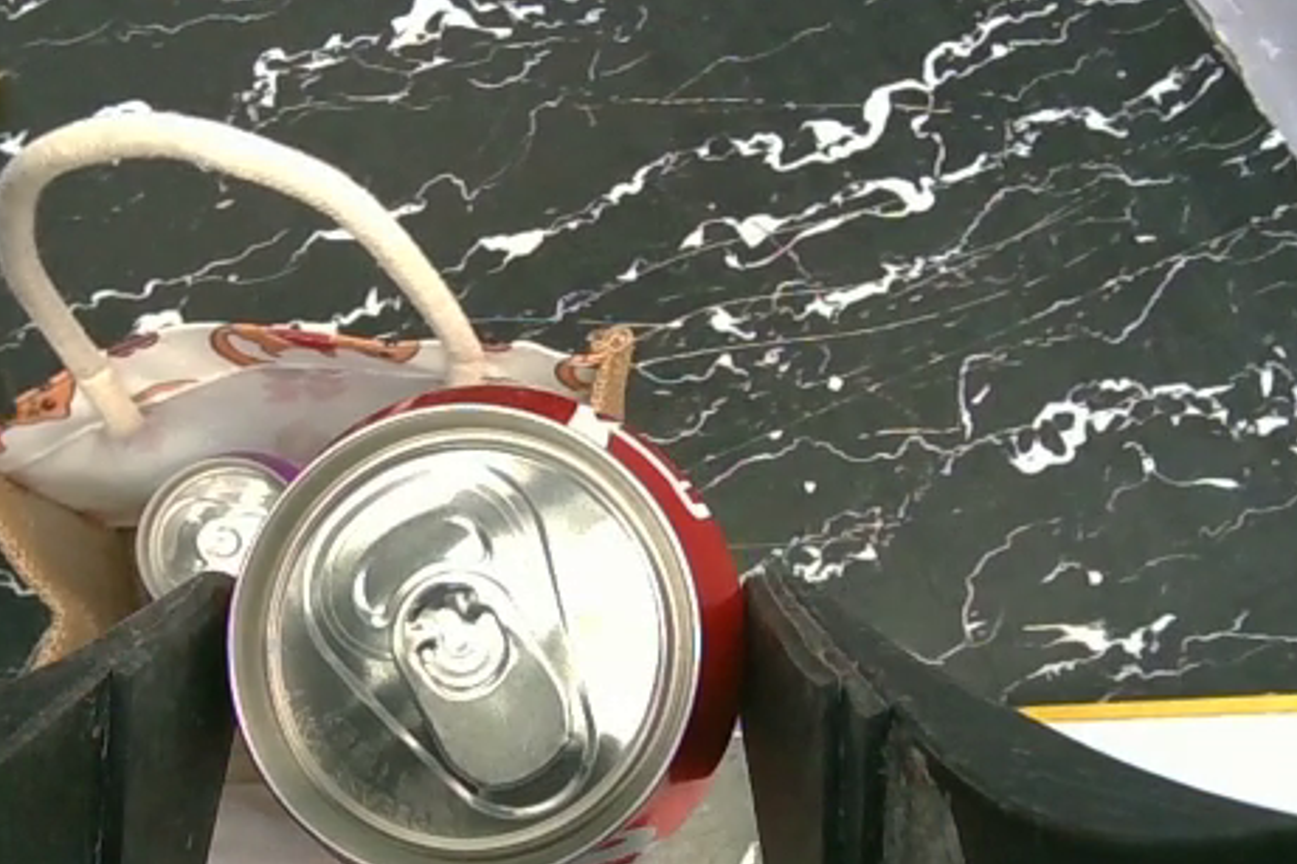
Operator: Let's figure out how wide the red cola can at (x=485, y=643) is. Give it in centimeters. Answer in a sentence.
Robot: Edge to edge, the red cola can at (x=485, y=643) spans 5.8 cm.
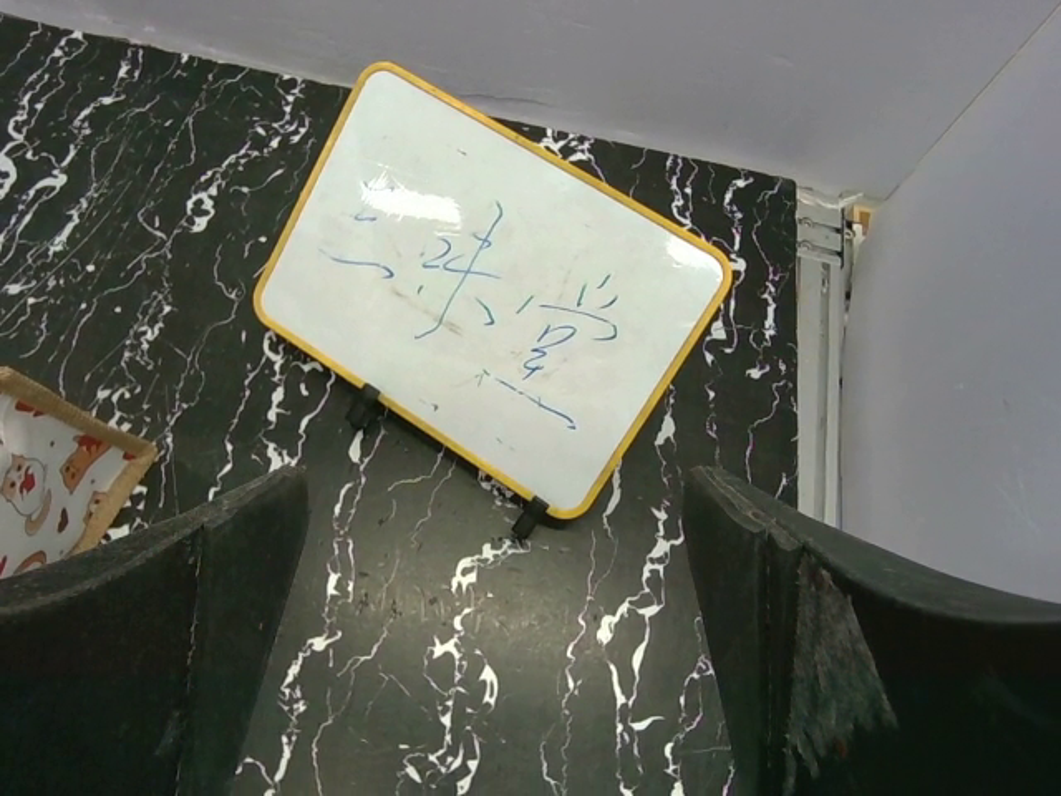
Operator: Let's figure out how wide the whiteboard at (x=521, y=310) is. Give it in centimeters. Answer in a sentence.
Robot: Edge to edge, the whiteboard at (x=521, y=310) spans 20.9 cm.
